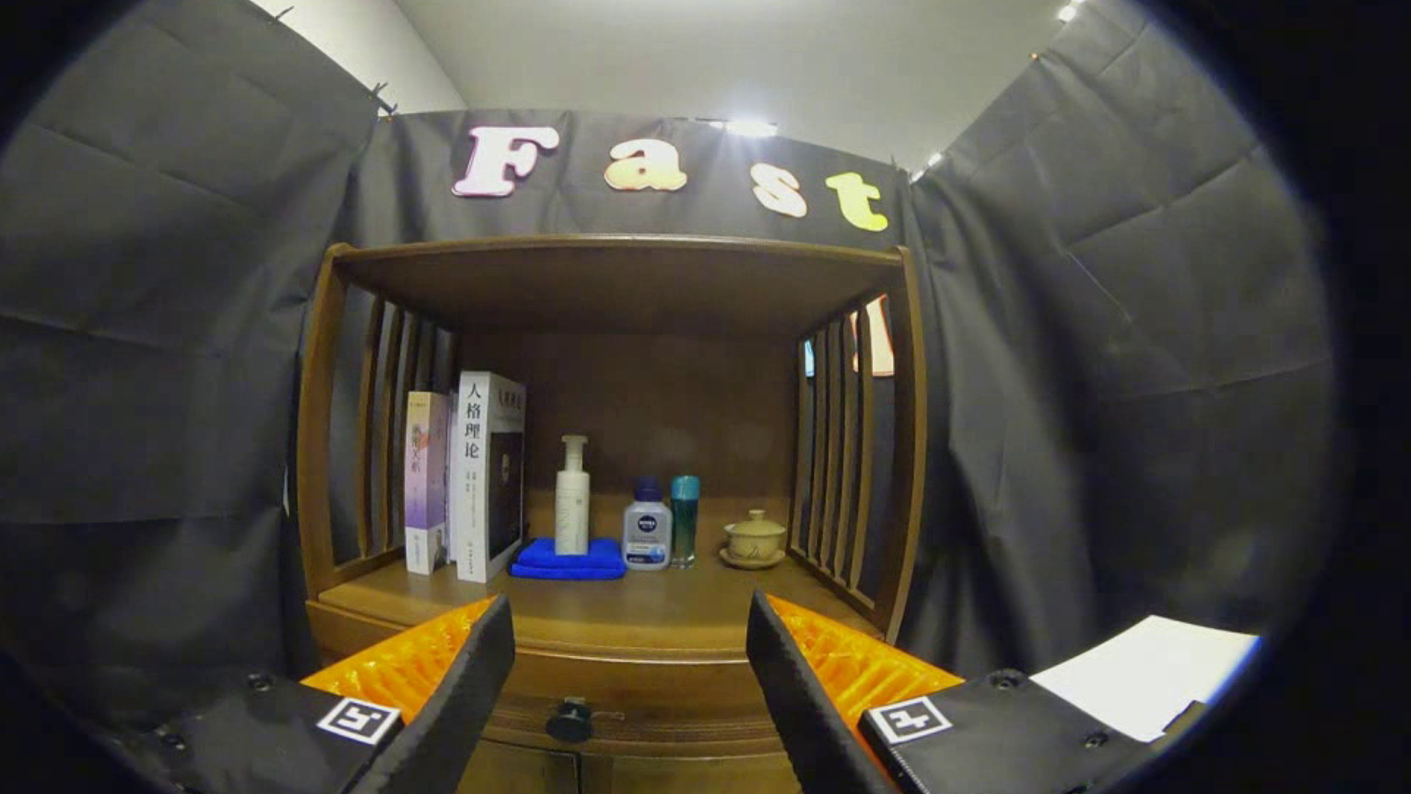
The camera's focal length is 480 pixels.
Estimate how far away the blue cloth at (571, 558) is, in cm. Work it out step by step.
Physical size ≈ 12.7 cm
Edge pixels: (515, 558), (621, 558)
Apparent size = 621 - 515 = 106 px
Depth = focal length × physical size / apparent size = 480 × 12.7 / 106 = 57.5 cm
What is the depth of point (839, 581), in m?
0.47
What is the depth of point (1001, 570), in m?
0.80
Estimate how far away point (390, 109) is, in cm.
111.8
